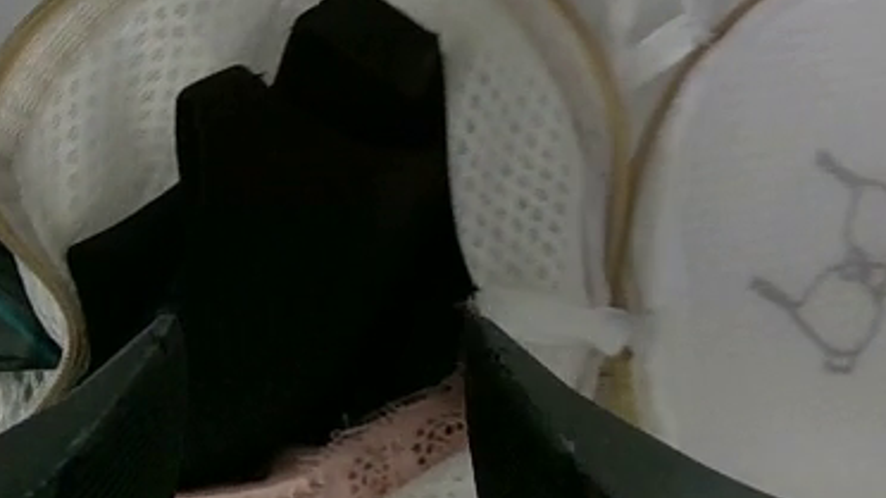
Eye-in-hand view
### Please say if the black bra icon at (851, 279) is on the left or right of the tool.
Right

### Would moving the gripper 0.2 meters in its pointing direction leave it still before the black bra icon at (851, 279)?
No

